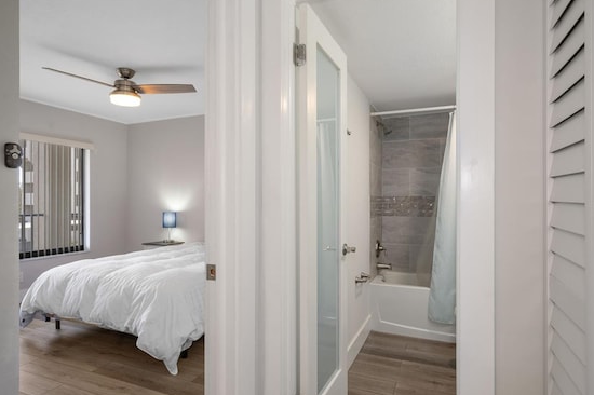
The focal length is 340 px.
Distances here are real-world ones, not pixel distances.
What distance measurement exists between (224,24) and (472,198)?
1.02 meters

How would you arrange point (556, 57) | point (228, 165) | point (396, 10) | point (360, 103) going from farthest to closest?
point (360, 103) → point (396, 10) → point (228, 165) → point (556, 57)

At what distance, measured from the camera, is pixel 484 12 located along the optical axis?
1061mm

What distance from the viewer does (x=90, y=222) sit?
504 cm

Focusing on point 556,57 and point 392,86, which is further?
point 392,86

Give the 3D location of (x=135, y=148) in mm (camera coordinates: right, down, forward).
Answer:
(-2717, -824, 5670)

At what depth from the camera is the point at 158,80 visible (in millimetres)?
3714

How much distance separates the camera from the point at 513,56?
1.05 m

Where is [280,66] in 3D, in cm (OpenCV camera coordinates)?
(-7, -52, 135)

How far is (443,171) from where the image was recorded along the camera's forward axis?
343 cm

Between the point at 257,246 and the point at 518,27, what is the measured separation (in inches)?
44.4

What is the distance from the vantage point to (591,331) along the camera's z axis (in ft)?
2.14

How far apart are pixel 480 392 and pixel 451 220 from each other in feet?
7.99

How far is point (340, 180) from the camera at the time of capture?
78.8 inches

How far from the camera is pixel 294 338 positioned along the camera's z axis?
1419 mm

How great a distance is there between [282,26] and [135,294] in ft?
7.53

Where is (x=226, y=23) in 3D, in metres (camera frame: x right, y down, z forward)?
(-0.25, -0.62, 1.22)

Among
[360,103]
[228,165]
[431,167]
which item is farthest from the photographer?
[431,167]

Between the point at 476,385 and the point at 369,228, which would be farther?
the point at 369,228

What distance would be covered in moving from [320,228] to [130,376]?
189 centimetres

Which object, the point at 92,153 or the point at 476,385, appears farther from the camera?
the point at 92,153

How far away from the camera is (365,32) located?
2.29 metres

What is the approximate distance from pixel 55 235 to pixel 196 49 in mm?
3520
